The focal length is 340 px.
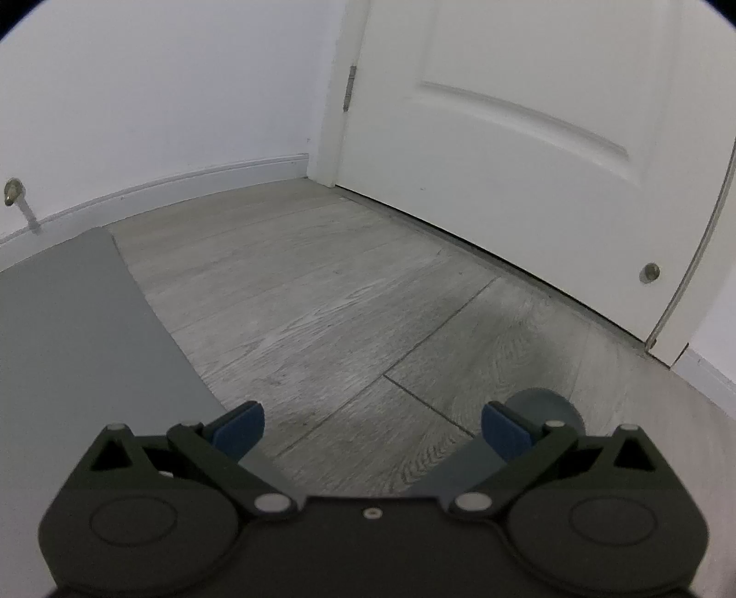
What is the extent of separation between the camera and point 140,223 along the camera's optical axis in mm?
579

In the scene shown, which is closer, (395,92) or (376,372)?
(376,372)

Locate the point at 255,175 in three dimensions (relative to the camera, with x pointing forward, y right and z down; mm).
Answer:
(825, -304, -384)

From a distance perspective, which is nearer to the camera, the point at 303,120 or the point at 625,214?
the point at 625,214

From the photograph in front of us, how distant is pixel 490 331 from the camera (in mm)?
484

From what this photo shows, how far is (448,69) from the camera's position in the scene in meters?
0.566

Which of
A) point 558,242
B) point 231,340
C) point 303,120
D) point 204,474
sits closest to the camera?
point 204,474

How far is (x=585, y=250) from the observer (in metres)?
0.551

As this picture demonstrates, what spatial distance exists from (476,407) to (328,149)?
78.1cm

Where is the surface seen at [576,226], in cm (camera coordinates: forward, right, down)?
(54.6, 38.7, -17.4)

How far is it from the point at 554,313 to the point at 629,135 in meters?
0.367

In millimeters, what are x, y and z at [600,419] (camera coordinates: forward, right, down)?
(372, 309, 134)

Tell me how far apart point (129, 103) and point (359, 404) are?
2.376 ft

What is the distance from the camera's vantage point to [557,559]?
0.126ft

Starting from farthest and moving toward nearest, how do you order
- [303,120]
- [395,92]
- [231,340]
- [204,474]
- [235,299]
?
[303,120]
[395,92]
[235,299]
[231,340]
[204,474]

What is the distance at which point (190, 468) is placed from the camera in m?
0.071

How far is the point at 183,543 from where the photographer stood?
0.138 feet

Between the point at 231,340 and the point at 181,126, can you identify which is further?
the point at 181,126

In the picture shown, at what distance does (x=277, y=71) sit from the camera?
67.0 cm

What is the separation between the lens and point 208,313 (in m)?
0.407

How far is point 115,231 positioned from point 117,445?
0.681 metres

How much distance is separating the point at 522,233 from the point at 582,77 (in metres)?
0.345

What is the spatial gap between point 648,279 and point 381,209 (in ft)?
2.017
